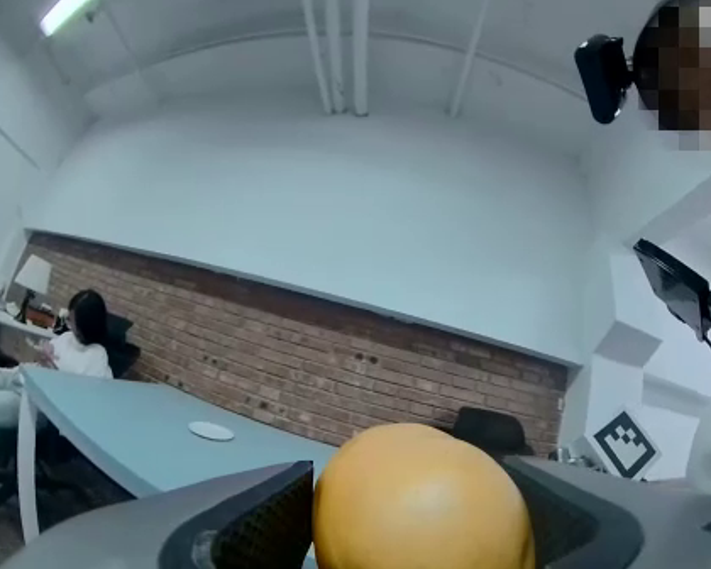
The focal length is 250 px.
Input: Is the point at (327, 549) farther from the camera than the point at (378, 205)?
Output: No
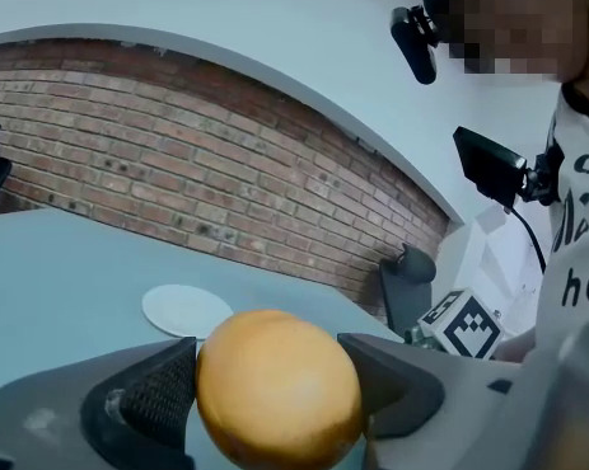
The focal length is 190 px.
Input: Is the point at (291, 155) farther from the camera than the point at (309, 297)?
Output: Yes
